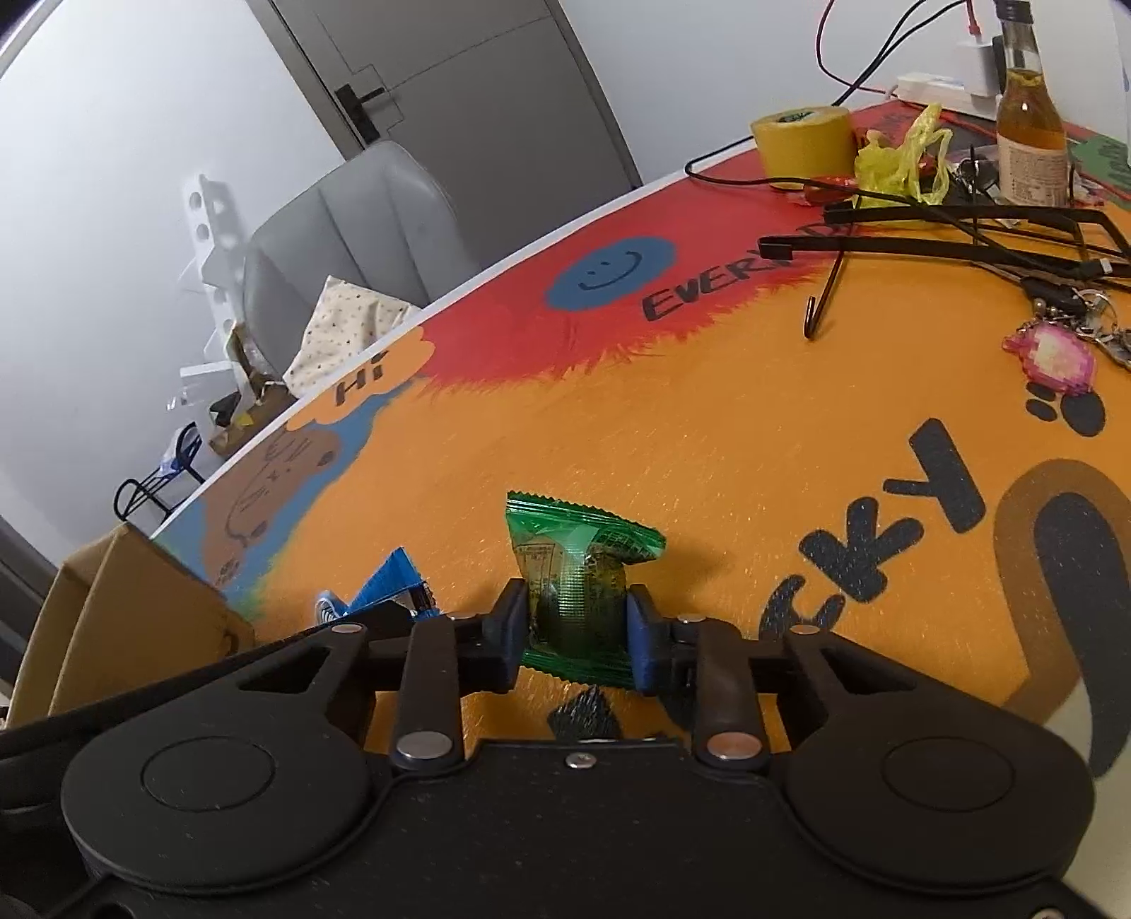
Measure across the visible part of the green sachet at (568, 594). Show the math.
Actual size ≈ 4.6 cm
Edge pixels: (550, 672), (589, 507)
Size in pixels = √((589 - 550)² + (672 - 507)²) = 170 px
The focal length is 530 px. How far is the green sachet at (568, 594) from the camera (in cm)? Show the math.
Distance = focal length × actual size / size in pixels = 530 × 4.6 / 170 = 14.3 cm
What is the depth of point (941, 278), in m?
0.218
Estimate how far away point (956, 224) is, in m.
0.217
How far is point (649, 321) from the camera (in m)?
0.292
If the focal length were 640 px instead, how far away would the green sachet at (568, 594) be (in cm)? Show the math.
Distance = focal length × actual size / size in pixels = 640 × 4.6 / 170 = 17.3 cm
